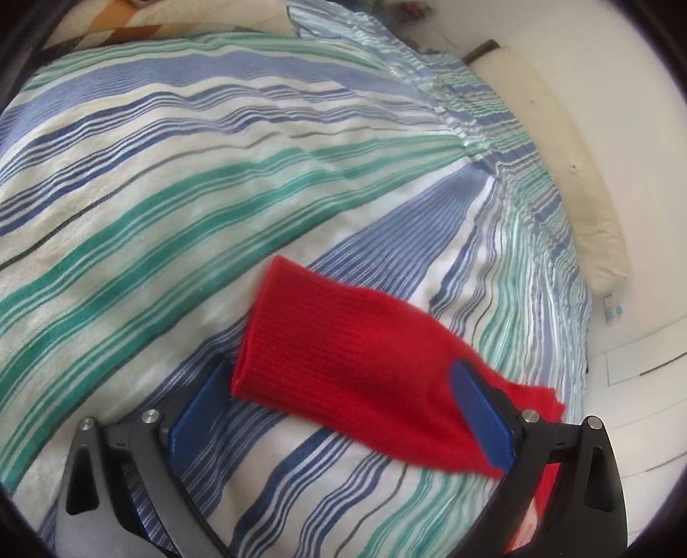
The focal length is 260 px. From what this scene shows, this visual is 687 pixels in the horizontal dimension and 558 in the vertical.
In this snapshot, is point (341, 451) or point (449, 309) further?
point (449, 309)

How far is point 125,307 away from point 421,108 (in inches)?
17.56

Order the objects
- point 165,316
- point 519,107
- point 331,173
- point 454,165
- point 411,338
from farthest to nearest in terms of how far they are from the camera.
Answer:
point 519,107, point 454,165, point 331,173, point 411,338, point 165,316

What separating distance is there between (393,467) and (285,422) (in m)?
0.062

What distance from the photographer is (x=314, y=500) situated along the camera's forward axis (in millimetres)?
82

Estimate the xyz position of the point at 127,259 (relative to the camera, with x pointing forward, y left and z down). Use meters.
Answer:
(0.071, 0.073, -0.009)

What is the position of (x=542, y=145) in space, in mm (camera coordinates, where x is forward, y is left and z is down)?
(954, -1097, -751)

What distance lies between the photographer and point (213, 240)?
95mm

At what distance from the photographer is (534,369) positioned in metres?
0.260

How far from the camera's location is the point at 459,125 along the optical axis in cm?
46.2

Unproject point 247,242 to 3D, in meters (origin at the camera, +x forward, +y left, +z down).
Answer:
(0.105, 0.037, -0.018)

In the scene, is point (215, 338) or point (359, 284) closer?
point (215, 338)

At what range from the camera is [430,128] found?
0.312 metres

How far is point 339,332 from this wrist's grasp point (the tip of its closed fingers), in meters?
0.026

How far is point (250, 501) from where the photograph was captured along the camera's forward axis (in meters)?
0.070

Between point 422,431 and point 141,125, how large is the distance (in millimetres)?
210

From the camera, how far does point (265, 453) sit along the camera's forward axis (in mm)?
81

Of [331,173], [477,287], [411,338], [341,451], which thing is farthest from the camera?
[477,287]

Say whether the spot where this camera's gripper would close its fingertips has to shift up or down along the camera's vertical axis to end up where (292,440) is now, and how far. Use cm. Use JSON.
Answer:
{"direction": "down", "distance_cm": 2.5}

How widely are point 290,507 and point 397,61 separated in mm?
814

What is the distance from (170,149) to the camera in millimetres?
91

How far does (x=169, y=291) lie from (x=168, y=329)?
0.013 m

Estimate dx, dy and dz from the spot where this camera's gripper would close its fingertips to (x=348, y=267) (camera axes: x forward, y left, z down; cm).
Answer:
(0.3, -0.5, -4.4)

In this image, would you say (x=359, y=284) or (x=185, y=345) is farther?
(x=359, y=284)

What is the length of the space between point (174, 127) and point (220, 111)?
3.2 centimetres

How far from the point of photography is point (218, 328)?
0.284 feet

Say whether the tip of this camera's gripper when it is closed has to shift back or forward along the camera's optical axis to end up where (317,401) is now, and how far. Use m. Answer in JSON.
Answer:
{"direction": "back", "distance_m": 0.031}
